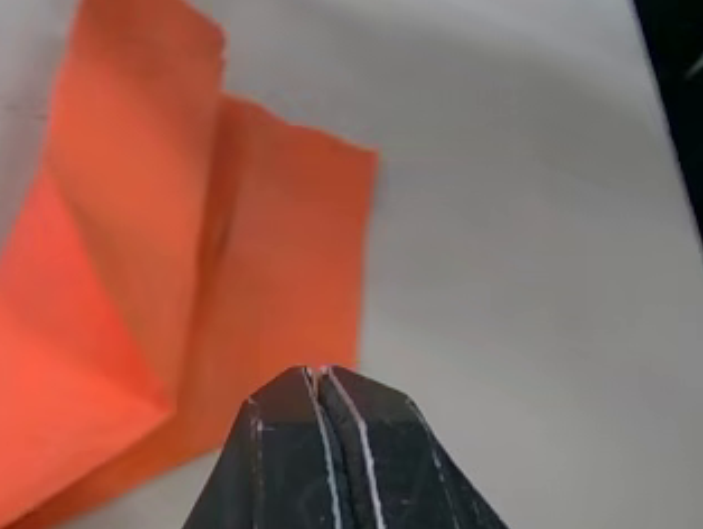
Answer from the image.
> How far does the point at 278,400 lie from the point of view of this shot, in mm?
80 mm
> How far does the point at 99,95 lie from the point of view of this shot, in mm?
184 mm
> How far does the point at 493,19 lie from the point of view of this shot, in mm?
302 mm
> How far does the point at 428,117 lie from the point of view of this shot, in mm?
247 mm
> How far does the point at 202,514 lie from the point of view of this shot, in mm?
71 mm
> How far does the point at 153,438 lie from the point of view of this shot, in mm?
147 mm
